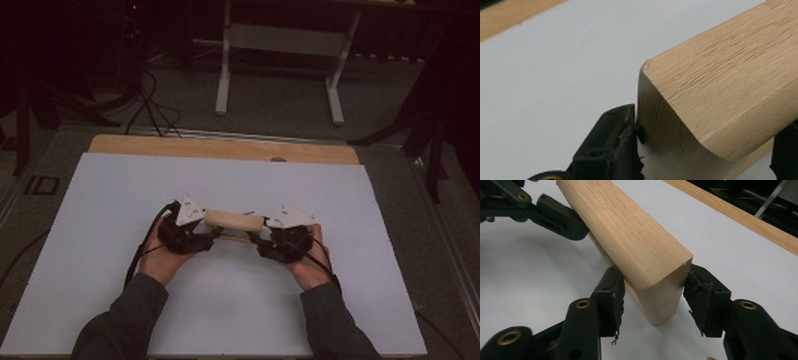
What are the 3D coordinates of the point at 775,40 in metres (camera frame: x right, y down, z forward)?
(0.038, -0.014, 0.083)

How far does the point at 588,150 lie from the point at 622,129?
0.049 ft

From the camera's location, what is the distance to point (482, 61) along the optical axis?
0.291 meters

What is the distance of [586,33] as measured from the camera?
0.303 m

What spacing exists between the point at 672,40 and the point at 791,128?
20.5cm

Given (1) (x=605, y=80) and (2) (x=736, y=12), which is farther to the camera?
(2) (x=736, y=12)

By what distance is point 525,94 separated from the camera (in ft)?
0.830

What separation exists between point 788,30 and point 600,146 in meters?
0.062

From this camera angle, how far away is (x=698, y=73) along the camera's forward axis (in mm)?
78

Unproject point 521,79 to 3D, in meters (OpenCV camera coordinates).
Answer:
(-0.095, -0.008, 0.266)

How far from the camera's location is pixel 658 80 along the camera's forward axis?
78mm

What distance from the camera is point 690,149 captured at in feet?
0.245

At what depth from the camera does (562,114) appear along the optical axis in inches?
9.15

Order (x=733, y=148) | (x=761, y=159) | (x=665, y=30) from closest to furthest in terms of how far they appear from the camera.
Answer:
1. (x=733, y=148)
2. (x=761, y=159)
3. (x=665, y=30)

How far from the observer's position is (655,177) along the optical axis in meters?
0.116

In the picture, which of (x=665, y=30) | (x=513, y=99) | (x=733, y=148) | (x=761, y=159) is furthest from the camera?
(x=665, y=30)

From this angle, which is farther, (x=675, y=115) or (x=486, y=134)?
(x=486, y=134)

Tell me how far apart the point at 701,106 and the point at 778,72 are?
23 millimetres

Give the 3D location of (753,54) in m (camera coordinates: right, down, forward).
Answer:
(0.031, -0.010, 0.081)

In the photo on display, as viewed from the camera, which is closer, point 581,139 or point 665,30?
point 581,139

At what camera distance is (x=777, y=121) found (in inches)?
2.97
